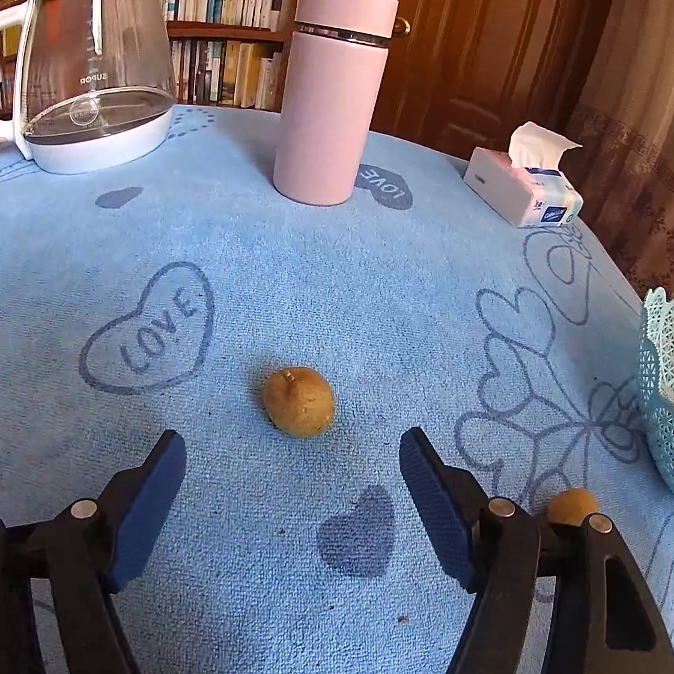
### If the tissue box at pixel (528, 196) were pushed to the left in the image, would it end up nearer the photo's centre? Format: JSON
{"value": "yes"}

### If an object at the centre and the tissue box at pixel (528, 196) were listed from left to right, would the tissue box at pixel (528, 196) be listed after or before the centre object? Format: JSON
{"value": "after"}

